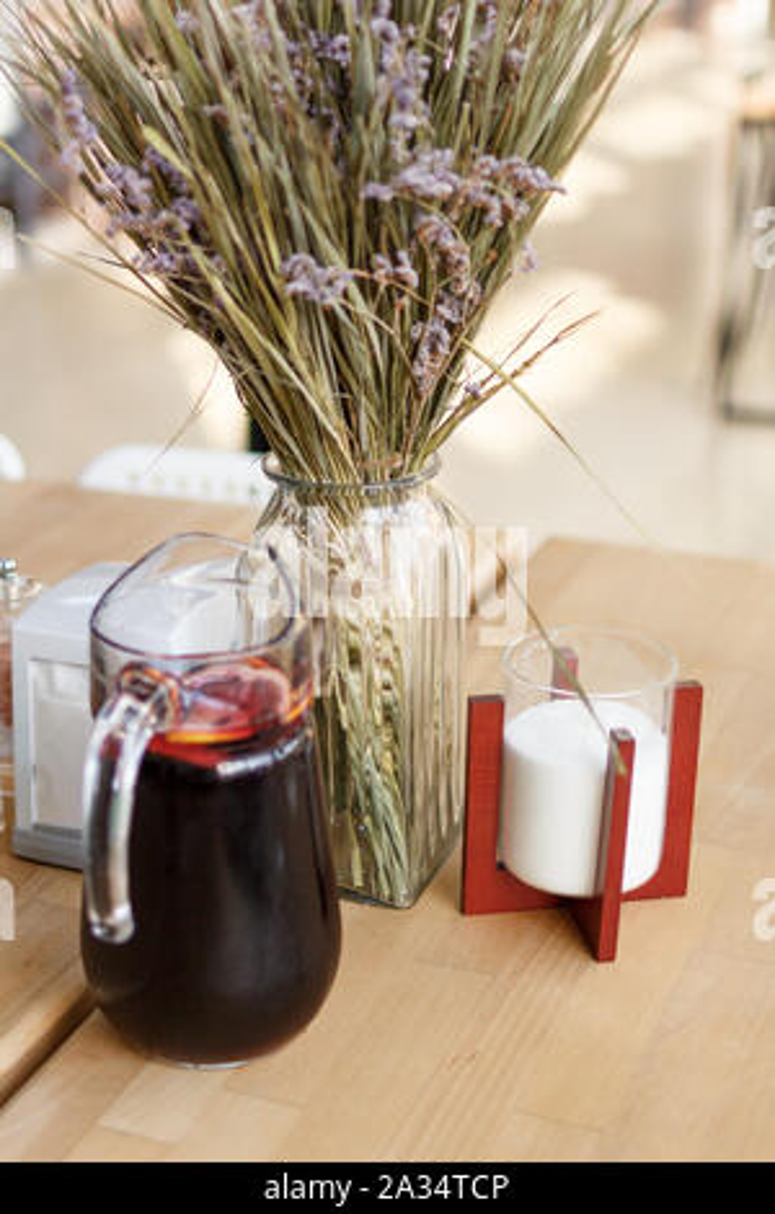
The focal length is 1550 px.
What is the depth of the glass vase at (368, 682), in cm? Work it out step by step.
Endpoints: (273, 456), (380, 906)
Actual span ≈ 25.4 cm
Apparent span = √((380 − 273)² + (906 − 456)²) = 463 px
Distance = focal length × actual span / apparent span = 1550 × 25.4 / 463 = 85.0 cm
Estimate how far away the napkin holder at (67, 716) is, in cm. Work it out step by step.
Endpoints: (84, 568), (40, 863)
Actual span ≈ 17.4 cm
Apparent span = √((84 − 40)² + (863 − 568)²) = 298 px
Distance = focal length × actual span / apparent span = 1550 × 17.4 / 298 = 90.5 cm
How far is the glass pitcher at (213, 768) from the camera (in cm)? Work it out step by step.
Endpoints: (213, 533), (210, 1065)
Actual span ≈ 24.3 cm
Apparent span = √((213 − 210)² + (1065 − 533)²) = 532 px
Distance = focal length × actual span / apparent span = 1550 × 24.3 / 532 = 70.8 cm
